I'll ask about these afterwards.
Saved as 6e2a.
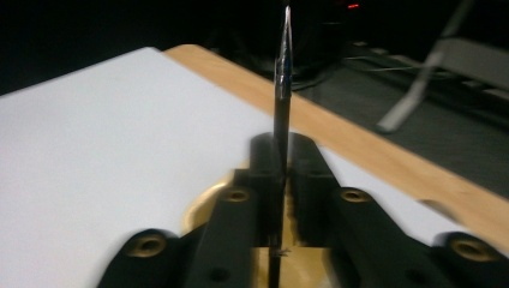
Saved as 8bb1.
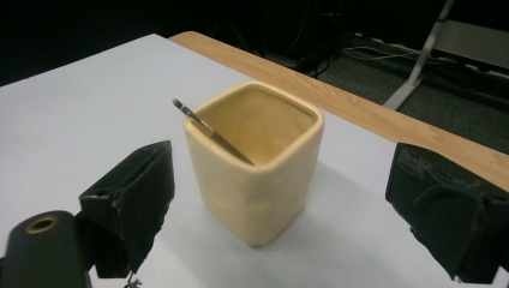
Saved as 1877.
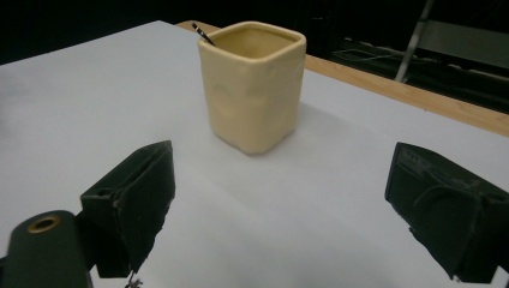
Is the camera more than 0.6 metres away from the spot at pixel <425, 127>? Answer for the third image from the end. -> Yep
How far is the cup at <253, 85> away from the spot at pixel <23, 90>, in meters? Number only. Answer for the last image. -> 0.39
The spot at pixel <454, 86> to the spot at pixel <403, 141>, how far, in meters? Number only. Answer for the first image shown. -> 0.65
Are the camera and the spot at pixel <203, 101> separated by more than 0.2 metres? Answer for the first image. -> Yep
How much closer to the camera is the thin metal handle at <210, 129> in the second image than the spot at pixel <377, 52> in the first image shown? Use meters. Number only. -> 1.69
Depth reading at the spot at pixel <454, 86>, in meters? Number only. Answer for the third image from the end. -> 1.59
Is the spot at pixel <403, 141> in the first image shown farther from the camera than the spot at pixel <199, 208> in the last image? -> Yep
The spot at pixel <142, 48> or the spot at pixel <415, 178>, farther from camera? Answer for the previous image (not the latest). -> spot at pixel <142, 48>
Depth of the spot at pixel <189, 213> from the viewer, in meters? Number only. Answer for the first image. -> 0.13
